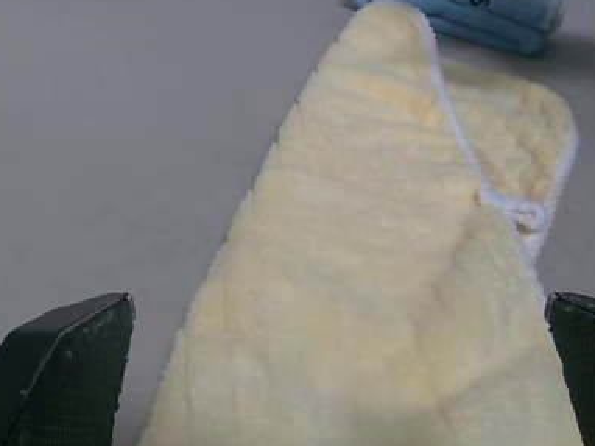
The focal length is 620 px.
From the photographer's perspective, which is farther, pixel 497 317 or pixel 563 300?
pixel 497 317

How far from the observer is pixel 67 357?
0.073 m

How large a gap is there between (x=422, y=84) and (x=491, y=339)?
0.640ft

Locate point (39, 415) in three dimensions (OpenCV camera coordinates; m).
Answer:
(-0.028, 0.021, 0.065)

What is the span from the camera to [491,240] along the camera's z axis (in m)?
0.248

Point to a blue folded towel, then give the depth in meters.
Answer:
[469, 5], 0.463 meters

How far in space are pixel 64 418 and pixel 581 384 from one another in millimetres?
73

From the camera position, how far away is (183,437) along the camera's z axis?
15.7 cm

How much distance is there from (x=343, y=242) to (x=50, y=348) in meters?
0.171

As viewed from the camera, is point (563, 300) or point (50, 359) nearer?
point (50, 359)

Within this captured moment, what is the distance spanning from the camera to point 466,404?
0.605 ft

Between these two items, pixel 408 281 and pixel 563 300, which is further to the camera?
pixel 408 281

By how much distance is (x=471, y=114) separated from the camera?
0.357m

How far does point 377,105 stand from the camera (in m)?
0.336

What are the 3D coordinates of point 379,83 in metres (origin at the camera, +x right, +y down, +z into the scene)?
(0.047, -0.079, 0.357)

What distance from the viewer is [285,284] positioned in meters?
0.210

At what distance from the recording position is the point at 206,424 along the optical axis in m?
0.161

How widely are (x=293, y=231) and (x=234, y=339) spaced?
6.1 centimetres
